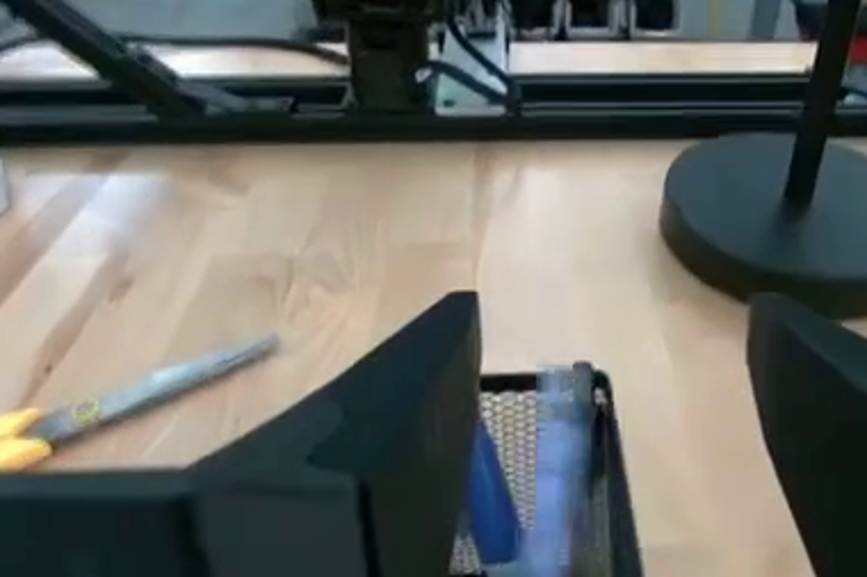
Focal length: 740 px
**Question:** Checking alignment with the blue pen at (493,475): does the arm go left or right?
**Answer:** left

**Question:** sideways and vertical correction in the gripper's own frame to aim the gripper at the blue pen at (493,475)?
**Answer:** left: 2.2 centimeters, down: 7.7 centimeters

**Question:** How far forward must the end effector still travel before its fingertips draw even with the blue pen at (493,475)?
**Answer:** 5.4 centimeters

